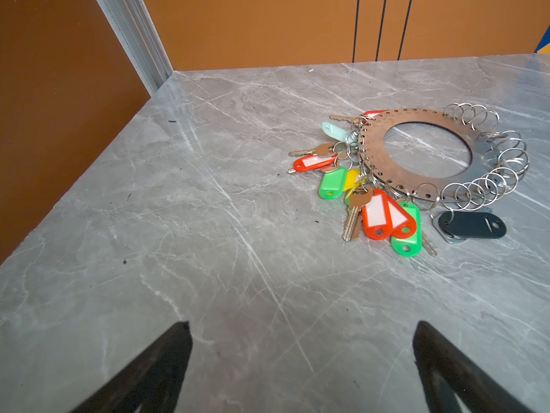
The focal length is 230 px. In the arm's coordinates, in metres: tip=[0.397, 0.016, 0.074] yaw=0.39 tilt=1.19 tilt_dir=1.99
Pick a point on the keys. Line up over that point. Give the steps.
Keys: pixel (376, 214)
Going straight down, the gripper lands at: (306, 364)
Gap right in the picture ≈ 0.061 m
Gap up in the picture ≈ 0.095 m
Picture right, in the arm's axes = (cos(yaw), sin(yaw)) = (cos(0.39), sin(0.39)) = (0.925, 0.380)
Picture up, in the arm's axes = (-sin(yaw), cos(yaw)) = (-0.380, 0.925)
Move = gap right × picture right + gap up × picture up = 0.061 × (0.925, 0.380) + 0.095 × (-0.380, 0.925) = (0.020, 0.111) m
Target = tip + move = (0.397, 0.016) + (0.020, 0.111) = (0.417, 0.127) m
Length of the move = √(0.020² + 0.111²) = 0.113 m
Already lined up (within 0.02 m)? 0.113 ≥ 0.02, so no
